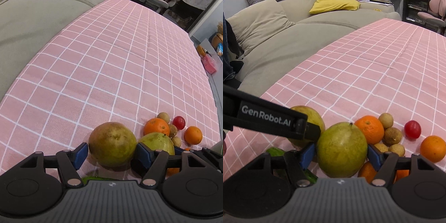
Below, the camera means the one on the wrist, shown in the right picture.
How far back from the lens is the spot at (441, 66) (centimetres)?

29.8 cm.

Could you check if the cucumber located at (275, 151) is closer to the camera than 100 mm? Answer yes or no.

No.

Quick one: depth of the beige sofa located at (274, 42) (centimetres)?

56.4 cm.

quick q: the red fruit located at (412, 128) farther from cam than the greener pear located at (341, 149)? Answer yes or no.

Yes.

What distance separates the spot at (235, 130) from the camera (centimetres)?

24.7 cm.

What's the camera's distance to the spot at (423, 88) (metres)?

0.247 m.

